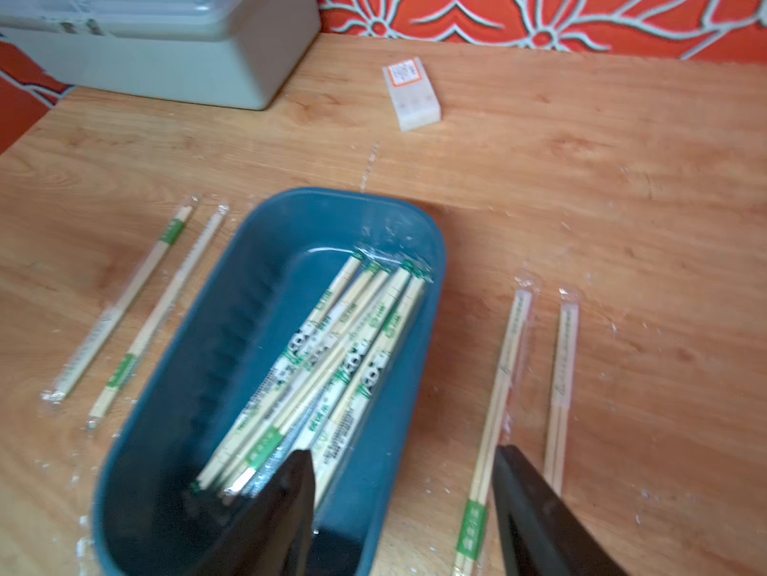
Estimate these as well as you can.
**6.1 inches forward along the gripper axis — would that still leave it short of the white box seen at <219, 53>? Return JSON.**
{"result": true}

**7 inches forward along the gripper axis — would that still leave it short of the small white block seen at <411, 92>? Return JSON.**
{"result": true}

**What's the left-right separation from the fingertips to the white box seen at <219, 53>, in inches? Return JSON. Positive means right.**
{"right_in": -8.1}

